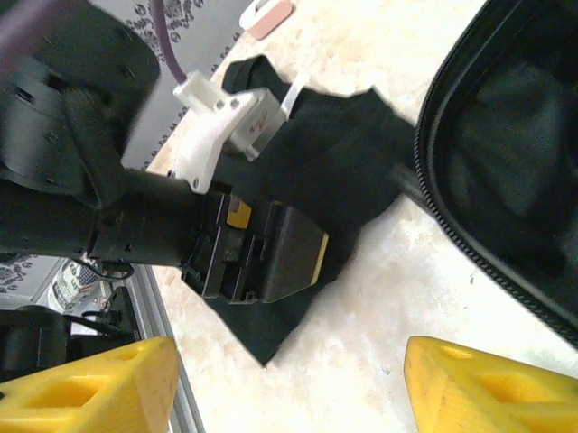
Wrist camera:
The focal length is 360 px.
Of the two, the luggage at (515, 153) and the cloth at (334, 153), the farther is the cloth.
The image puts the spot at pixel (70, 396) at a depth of 7.1 cm.
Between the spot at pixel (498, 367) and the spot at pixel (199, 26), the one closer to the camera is the spot at pixel (498, 367).
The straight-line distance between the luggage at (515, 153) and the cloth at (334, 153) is 15.8 cm.
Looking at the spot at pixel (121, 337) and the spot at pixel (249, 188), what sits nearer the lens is the spot at pixel (249, 188).
